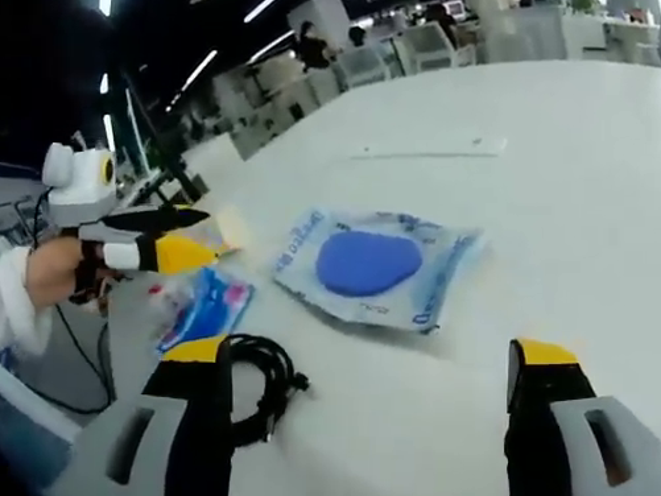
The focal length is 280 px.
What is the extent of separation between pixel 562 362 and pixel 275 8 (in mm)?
5926

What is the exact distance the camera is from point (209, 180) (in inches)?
78.14

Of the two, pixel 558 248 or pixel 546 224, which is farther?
pixel 546 224

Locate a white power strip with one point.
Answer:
[428, 151]

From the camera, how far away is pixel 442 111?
0.473 metres

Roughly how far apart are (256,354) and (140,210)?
0.647 feet

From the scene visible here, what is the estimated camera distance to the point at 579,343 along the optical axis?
119 mm

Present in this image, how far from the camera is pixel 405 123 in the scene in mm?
499

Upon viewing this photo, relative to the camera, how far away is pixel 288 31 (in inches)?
161.39

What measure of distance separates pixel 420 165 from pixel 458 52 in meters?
2.499

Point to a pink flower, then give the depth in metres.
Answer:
(203, 305), 0.302 metres

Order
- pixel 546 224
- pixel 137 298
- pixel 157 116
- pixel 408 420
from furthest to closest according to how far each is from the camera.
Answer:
pixel 157 116, pixel 137 298, pixel 546 224, pixel 408 420

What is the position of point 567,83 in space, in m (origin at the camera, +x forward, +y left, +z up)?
(0.348, -0.494, 0.335)

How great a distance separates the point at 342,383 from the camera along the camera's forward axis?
19.2 centimetres

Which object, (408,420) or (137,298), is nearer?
(408,420)

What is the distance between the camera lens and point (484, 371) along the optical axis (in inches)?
5.81

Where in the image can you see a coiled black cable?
(263,377)

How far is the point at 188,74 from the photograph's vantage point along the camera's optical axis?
13.141 ft

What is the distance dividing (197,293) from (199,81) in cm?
550.4

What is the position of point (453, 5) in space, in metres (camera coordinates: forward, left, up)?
(2.001, -1.295, 2.679)
